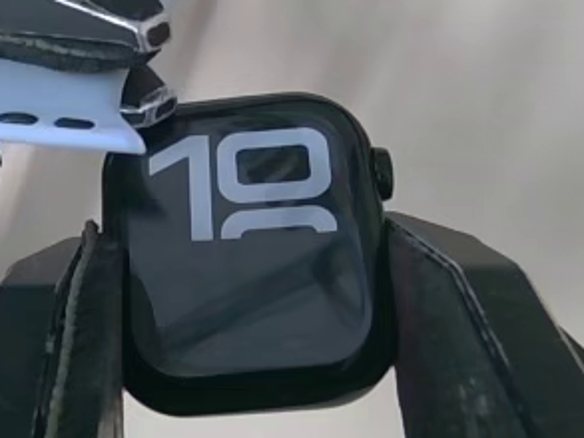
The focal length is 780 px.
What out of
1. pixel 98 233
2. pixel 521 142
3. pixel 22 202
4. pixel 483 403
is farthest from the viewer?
pixel 22 202

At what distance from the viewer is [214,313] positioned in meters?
0.09

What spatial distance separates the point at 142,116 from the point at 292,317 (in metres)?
0.03

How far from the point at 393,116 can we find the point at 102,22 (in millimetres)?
99

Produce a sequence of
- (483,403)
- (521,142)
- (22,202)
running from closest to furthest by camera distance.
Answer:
(483,403) < (521,142) < (22,202)

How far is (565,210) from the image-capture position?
157mm

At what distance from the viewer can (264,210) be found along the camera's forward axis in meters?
0.10

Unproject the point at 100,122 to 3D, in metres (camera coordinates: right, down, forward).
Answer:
(-0.026, -0.013, 0.103)

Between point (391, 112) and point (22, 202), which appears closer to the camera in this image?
point (391, 112)

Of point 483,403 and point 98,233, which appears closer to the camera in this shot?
point 483,403

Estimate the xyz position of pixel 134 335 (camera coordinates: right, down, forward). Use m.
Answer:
(-0.018, 0.014, 0.092)

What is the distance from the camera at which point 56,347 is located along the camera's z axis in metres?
0.07

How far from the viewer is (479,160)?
171 mm

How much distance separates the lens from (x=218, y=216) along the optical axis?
0.10 m

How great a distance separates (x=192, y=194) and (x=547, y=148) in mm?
86

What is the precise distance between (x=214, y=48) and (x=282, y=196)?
0.15 metres

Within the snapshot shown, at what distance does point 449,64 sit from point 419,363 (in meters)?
0.10

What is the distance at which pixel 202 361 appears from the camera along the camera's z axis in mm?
91

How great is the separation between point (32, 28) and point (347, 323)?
0.06 m

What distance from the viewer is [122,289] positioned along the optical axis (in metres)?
0.09

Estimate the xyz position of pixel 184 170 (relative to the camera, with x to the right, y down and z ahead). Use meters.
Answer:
(-0.014, -0.006, 0.102)

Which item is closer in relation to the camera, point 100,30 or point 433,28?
point 100,30

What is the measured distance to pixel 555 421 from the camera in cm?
6.7
